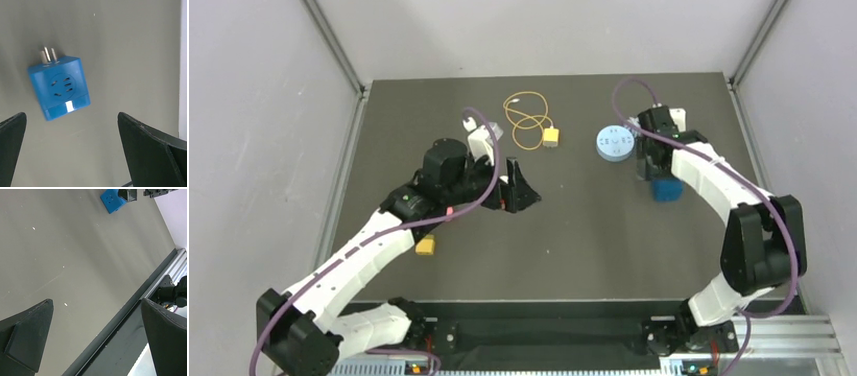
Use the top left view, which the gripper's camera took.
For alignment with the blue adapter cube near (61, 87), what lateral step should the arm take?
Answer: Left: 1.1 cm
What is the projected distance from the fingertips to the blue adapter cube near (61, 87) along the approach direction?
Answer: 3.6 cm
